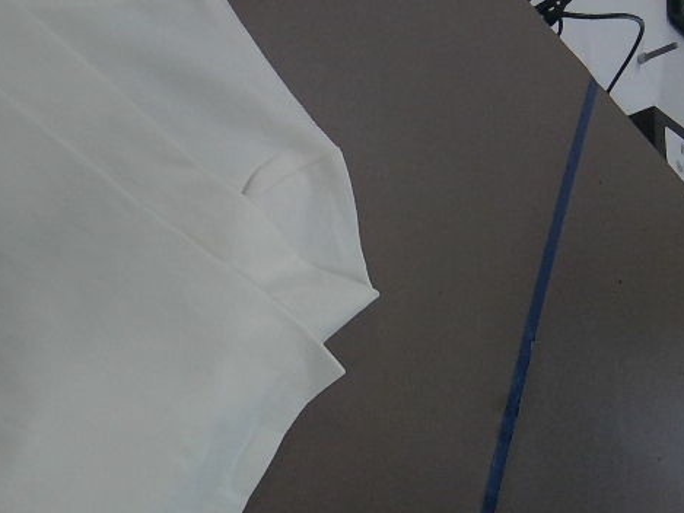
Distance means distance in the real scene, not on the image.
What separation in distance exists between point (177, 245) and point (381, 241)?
116 millimetres

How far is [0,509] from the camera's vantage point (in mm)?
213

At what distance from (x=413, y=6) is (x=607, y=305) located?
0.23 meters

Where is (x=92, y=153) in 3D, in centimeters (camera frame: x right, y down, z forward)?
(-9.8, -4.0, 26.3)

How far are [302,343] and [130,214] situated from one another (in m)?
0.10

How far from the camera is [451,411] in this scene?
0.36 metres

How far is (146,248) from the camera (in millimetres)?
268

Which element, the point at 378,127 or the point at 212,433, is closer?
the point at 212,433

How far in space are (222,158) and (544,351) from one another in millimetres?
234

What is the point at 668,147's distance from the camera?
0.66 m

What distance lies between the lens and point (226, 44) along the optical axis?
316 millimetres

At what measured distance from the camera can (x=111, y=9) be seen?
0.927 ft

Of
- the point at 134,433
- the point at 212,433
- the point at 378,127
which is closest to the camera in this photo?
the point at 134,433

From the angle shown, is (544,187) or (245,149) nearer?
(245,149)

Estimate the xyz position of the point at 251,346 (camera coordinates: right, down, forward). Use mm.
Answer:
(-39, 39, 289)

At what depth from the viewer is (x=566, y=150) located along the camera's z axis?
0.48m

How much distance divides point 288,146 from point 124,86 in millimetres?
81

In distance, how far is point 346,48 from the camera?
14.34 inches

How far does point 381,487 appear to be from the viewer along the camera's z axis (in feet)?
1.04

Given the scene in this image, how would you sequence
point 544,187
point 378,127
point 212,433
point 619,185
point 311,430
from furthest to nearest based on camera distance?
point 619,185
point 544,187
point 378,127
point 311,430
point 212,433

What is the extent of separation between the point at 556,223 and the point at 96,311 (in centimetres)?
30.9

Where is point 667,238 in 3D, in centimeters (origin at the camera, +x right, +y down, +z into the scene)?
(24.9, -1.3, 54.0)
